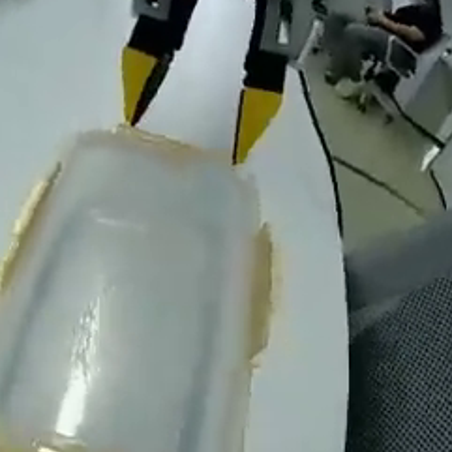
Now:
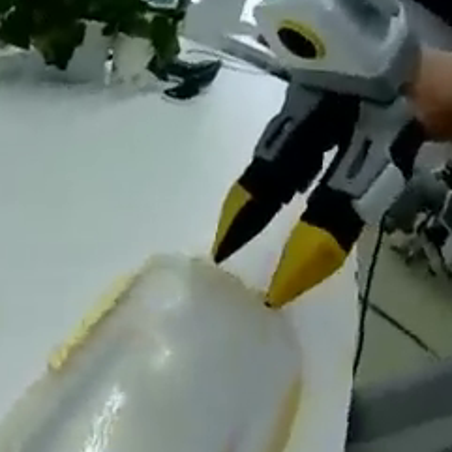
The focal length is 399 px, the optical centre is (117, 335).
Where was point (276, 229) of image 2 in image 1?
[223, 96]
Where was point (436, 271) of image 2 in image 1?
[392, 116]
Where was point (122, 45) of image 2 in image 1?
out of view
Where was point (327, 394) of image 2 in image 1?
[313, 264]
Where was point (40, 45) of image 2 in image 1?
out of view
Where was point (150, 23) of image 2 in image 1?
out of view
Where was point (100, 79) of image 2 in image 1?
out of view
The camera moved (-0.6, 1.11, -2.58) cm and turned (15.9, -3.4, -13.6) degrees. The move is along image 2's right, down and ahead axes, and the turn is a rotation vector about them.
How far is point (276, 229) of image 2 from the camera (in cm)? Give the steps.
Match in image 1: (223, 96)
Lens distortion: too large to triangulate
Depth by eye ≈ 42.9 cm
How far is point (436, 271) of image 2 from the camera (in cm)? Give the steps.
Match in image 1: (392, 116)
Lens distortion: too large to triangulate
Depth by eye ≈ 244.2 cm
